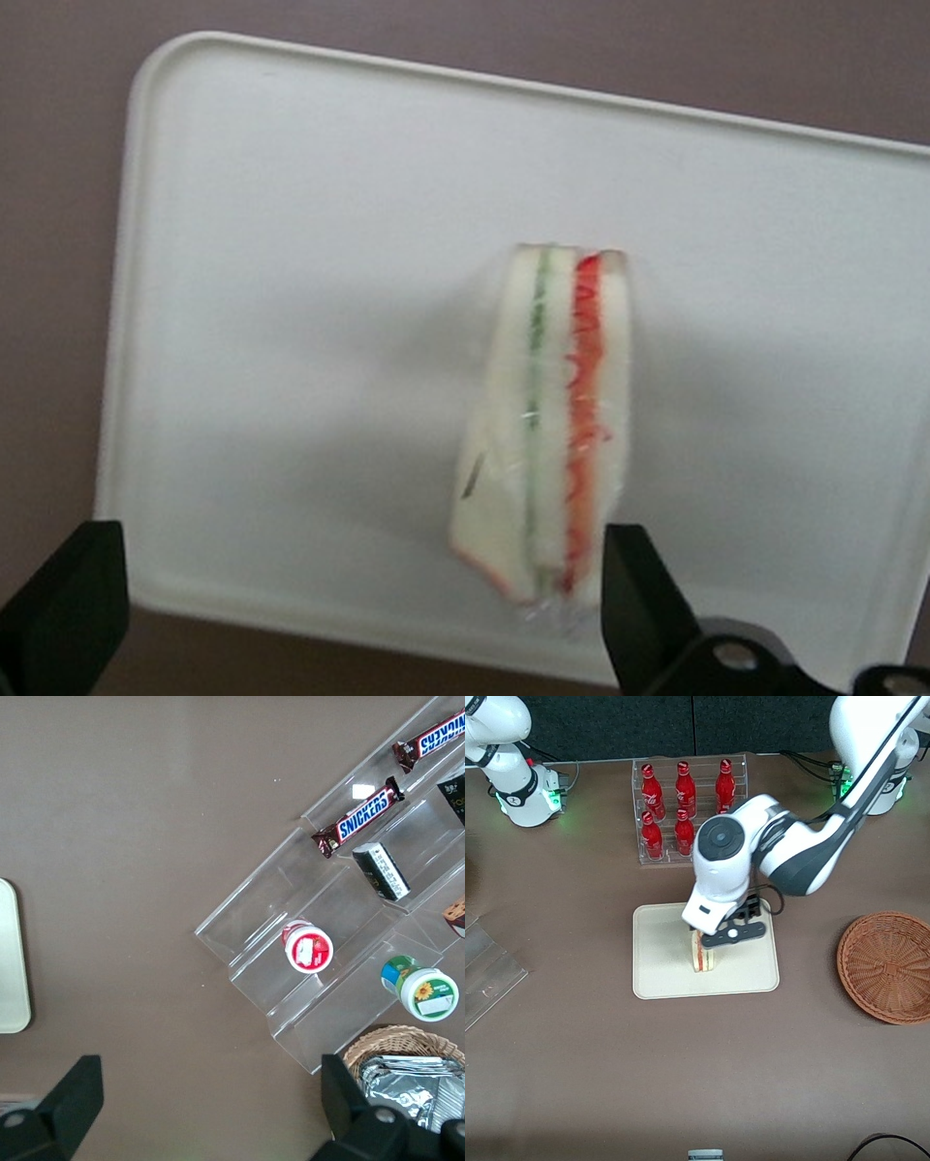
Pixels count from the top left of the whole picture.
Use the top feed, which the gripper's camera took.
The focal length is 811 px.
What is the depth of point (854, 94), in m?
0.336
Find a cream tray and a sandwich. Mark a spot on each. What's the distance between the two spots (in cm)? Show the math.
Cream tray: at (303, 289), depth ≈ 36.1 cm
Sandwich: at (548, 422), depth ≈ 29.6 cm
Offset in the image plane ≈ 11.1 cm
Depth offset = 36.1 - 29.6 = 6.5 cm
Total distance = √(offset in the image plane² + depth offset²) = √(11.1² + 6.5²) = 12.9 cm
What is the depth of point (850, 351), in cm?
35.4
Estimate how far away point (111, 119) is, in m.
0.353
